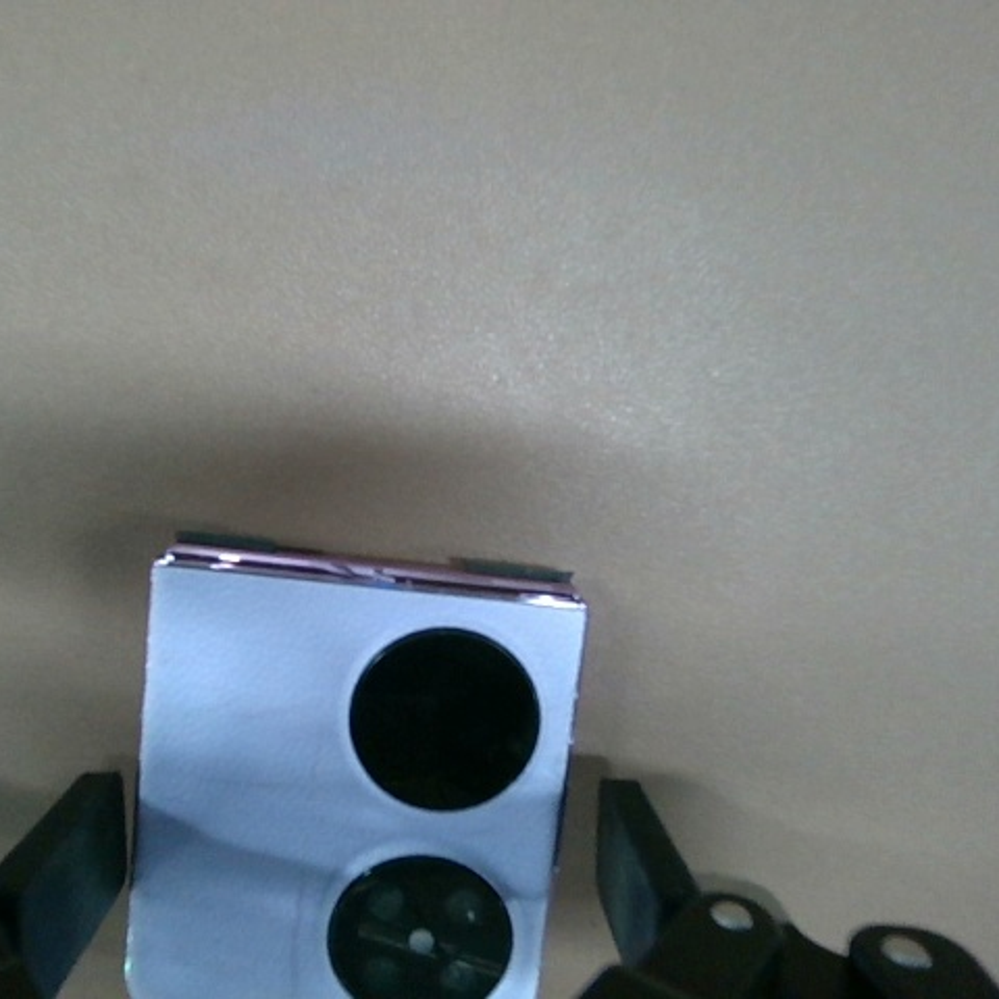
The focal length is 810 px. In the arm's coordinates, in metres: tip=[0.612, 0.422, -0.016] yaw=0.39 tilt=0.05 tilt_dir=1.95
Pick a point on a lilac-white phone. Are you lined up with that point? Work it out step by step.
Lilac-white phone: pixel (261, 706)
Going straight down, the gripper lands at: (368, 795)
Gap right in the image ≈ -0.016 m
Gap up in the image ≈ 0.028 m
Image right, in the arm's axes = (cos(yaw), sin(yaw)) = (cos(0.39), sin(0.39)) = (0.925, 0.380)
Image up, in the arm's axes = (-sin(yaw), cos(yaw)) = (-0.380, 0.925)
Move = gap right × image right + gap up × image up = -0.016 × (0.925, 0.380) + 0.028 × (-0.380, 0.925) = (-0.025, 0.020) m
Target = tip + move = (0.612, 0.422) + (-0.025, 0.020) = (0.587, 0.442) m
Distance to move = √((-0.025)² + 0.020²) = 0.032 m
Lined up (within 0.02 m)? 0.032 ≥ 0.02, so no
